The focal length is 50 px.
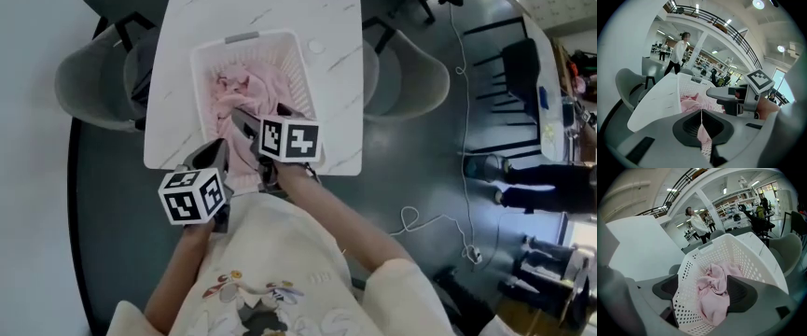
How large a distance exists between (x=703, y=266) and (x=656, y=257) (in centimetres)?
101.6

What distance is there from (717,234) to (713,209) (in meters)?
1.714

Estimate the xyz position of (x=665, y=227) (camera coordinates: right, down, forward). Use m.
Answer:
(-3.092, -2.013, 3.470)

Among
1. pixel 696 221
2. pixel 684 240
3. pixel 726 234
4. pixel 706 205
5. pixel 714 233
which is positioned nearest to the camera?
pixel 726 234

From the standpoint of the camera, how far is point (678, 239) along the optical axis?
4.323 m

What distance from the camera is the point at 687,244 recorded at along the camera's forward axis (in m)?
5.059

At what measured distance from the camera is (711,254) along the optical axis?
0.919ft

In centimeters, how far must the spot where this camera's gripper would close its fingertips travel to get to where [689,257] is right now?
21.3

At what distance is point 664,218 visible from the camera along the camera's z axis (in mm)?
2324

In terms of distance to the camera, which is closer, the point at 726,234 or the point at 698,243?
the point at 726,234

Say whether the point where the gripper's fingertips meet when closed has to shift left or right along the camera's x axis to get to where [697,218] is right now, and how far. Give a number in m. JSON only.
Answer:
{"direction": "left", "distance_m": 0.102}

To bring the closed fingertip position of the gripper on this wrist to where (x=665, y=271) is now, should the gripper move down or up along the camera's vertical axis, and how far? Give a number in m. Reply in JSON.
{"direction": "down", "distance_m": 0.370}

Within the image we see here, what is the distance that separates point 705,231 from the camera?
128.2 cm

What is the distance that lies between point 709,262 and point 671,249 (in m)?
1.186

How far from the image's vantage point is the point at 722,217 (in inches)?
76.34

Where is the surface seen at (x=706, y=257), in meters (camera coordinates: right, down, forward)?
(0.025, 0.036, 0.292)

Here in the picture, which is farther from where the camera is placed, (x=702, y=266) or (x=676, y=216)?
(x=676, y=216)

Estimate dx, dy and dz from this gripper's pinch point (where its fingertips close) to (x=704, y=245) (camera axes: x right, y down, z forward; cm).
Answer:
(2.1, -8.4, 16.1)

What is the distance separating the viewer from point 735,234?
1796 millimetres

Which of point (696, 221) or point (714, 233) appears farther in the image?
point (696, 221)

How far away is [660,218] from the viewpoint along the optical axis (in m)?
2.135

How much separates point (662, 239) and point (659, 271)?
75.7 cm

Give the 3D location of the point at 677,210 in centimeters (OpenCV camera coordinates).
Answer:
(-140.5, -235.1, 222.8)

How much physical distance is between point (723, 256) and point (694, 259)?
0.182 meters

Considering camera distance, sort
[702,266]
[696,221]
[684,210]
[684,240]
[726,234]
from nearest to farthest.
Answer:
[726,234] < [702,266] < [696,221] < [684,210] < [684,240]

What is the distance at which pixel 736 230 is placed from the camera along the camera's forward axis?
2.009 m

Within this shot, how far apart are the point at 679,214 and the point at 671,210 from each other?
1.137 m
